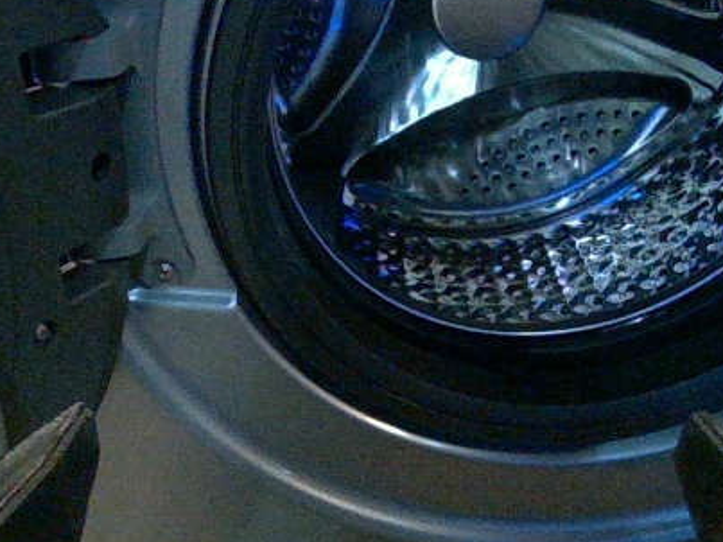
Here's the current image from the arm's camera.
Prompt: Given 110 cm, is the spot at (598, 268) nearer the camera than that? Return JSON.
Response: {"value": true}

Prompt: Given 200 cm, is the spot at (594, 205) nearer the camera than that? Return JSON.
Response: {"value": true}

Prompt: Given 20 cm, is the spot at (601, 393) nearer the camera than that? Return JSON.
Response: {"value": false}

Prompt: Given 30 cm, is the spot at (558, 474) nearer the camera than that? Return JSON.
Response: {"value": false}

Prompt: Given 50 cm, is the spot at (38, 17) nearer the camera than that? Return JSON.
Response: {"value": true}

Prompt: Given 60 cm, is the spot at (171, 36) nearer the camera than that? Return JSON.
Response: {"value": true}

